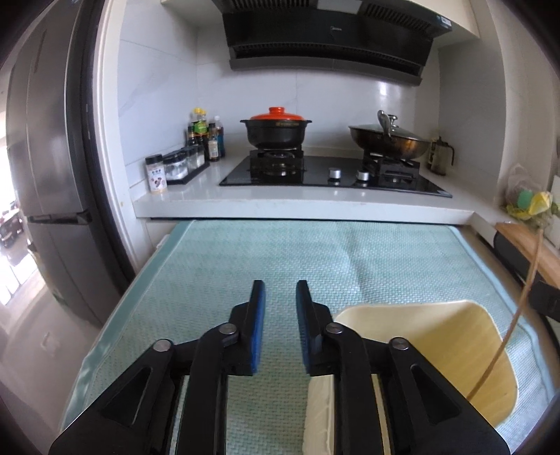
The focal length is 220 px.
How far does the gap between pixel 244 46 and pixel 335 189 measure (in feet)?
2.343

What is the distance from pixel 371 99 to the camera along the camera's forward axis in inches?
32.52

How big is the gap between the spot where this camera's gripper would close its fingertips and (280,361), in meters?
0.154

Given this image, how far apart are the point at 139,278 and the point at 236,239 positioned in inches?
8.60

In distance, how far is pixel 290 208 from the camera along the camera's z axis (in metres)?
0.503

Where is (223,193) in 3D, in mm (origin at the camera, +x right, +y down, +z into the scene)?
(-141, -100, 542)

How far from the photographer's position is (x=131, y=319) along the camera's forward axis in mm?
261

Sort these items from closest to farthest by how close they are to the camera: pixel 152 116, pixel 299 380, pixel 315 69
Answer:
1. pixel 299 380
2. pixel 152 116
3. pixel 315 69

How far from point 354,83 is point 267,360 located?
3.562 ft

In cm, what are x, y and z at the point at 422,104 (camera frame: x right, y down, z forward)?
(74.4, -65.9, 78.7)

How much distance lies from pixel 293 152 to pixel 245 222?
34.3 centimetres

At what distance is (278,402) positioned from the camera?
0.179m

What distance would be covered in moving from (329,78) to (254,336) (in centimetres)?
106.5

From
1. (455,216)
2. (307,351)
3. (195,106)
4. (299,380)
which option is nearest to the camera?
(307,351)

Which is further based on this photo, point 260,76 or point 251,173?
point 260,76

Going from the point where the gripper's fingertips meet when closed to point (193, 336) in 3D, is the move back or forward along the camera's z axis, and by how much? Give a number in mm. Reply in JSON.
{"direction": "forward", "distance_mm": 120}

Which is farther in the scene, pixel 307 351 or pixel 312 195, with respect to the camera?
pixel 312 195

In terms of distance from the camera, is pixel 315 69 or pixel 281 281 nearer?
pixel 281 281

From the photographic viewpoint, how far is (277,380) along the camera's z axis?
203 mm

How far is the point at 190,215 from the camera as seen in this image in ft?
1.724

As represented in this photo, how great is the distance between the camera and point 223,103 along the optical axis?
873 millimetres

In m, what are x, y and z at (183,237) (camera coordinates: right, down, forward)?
(-0.217, 0.014, 0.462)

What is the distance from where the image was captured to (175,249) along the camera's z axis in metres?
0.424

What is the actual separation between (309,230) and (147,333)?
0.376 m

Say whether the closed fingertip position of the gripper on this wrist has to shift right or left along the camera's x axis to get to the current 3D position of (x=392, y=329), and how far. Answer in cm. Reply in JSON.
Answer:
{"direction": "right", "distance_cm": 9.5}

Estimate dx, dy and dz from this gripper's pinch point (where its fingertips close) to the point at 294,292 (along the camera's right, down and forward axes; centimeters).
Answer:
(2.5, 5.9, 19.8)

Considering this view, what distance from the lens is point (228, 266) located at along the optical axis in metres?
0.380
